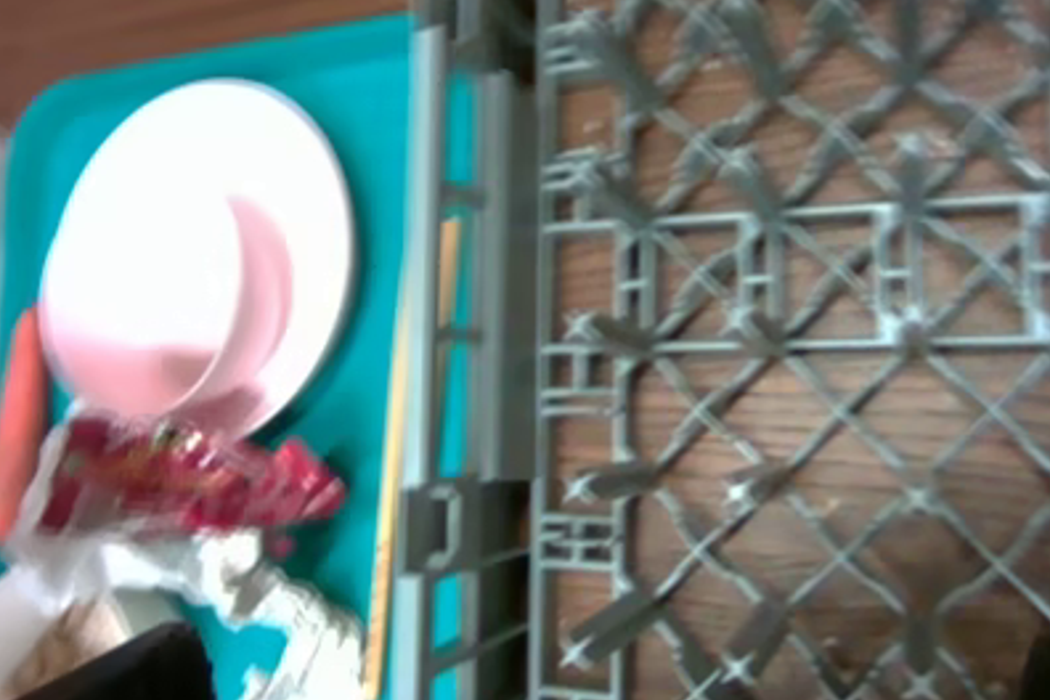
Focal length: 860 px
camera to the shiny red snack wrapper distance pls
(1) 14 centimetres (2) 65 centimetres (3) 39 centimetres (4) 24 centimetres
(3) 39 centimetres
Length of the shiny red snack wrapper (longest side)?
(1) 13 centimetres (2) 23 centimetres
(1) 13 centimetres
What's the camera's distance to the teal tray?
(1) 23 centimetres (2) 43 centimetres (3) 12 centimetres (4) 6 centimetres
(2) 43 centimetres
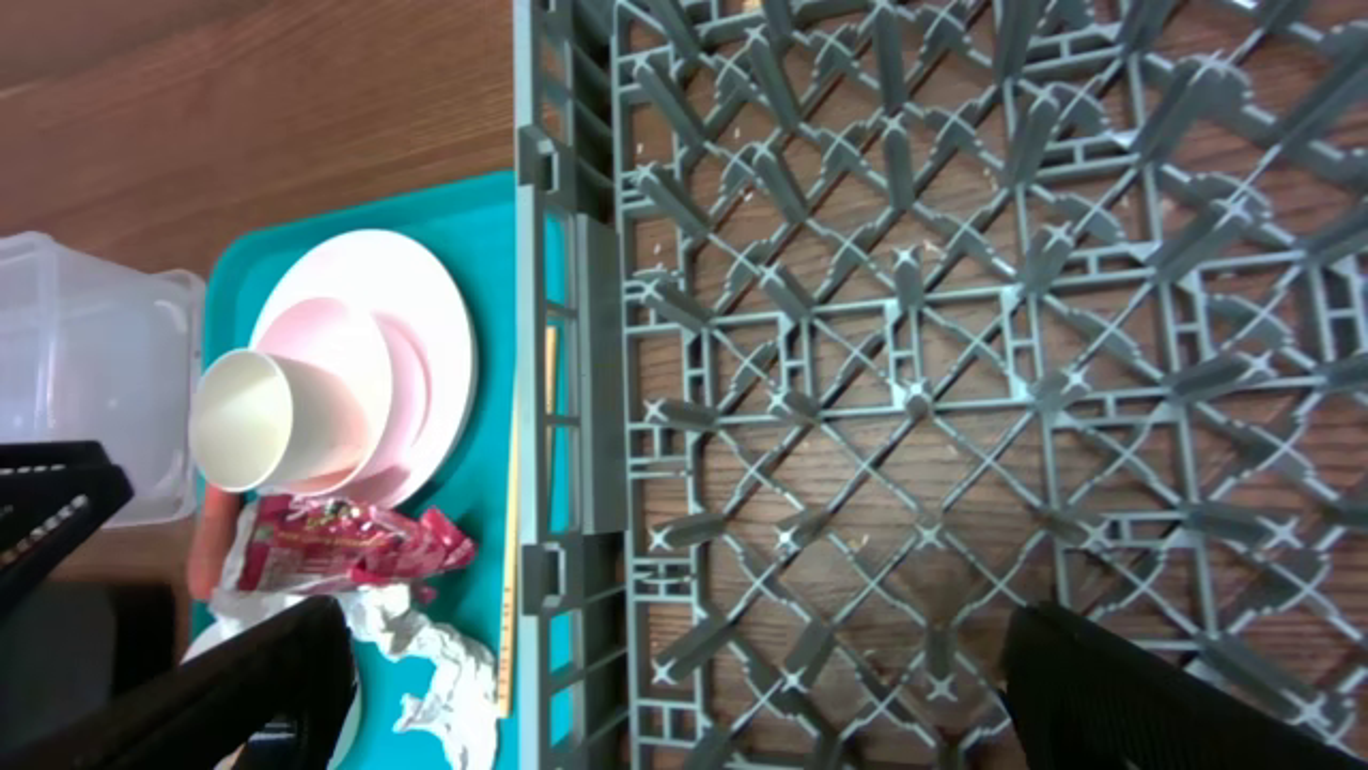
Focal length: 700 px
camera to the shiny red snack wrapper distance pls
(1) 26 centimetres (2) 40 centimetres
(2) 40 centimetres
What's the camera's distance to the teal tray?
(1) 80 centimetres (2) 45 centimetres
(2) 45 centimetres
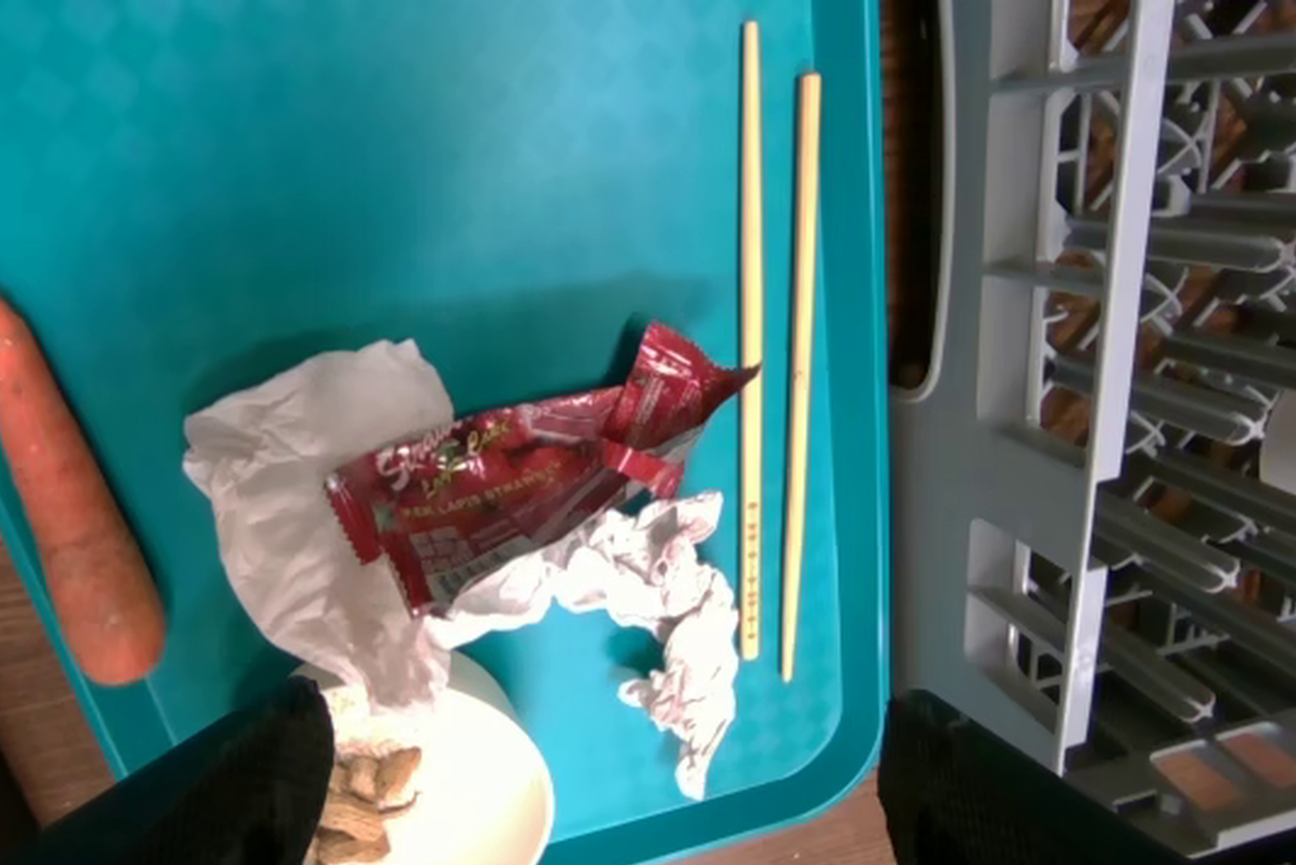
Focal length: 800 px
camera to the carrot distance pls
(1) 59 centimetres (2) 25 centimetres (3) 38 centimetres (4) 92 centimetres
(2) 25 centimetres
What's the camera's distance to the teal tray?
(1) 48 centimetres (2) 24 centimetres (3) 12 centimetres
(2) 24 centimetres
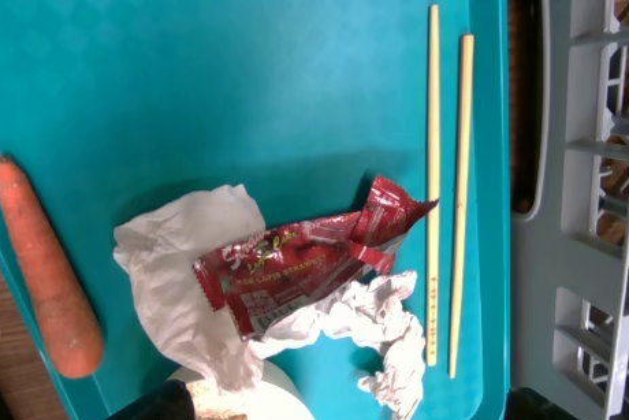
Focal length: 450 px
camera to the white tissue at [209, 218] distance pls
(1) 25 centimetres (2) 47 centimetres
(1) 25 centimetres
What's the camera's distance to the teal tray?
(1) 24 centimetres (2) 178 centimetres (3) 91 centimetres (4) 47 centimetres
(1) 24 centimetres
